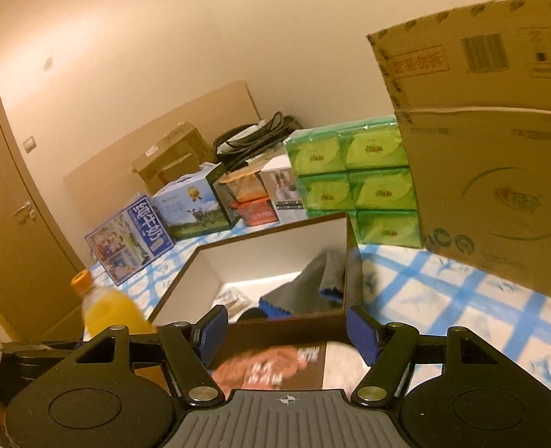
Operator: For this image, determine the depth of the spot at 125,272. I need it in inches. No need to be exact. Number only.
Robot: 38
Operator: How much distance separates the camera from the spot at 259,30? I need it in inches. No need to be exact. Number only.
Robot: 54
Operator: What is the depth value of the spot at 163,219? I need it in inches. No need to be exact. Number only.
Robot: 41
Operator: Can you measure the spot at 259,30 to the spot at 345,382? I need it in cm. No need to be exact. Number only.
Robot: 171
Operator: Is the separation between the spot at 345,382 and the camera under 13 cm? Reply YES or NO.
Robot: NO
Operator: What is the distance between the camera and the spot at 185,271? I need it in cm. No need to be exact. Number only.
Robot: 58
